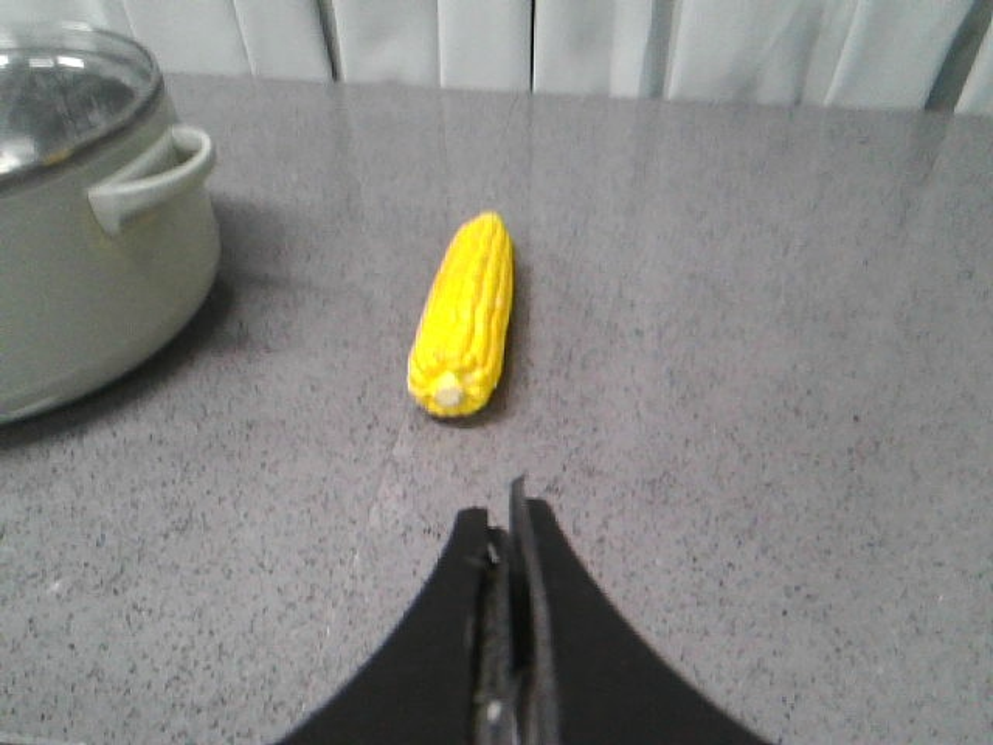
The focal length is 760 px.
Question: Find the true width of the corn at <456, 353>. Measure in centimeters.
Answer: It's about 4.5 cm across.

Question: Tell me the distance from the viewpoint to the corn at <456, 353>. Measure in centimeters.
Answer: I'd say 37.9 cm.

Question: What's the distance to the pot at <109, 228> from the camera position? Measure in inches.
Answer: It's about 14.4 in away.

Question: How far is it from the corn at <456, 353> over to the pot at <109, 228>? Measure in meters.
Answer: ~0.175 m

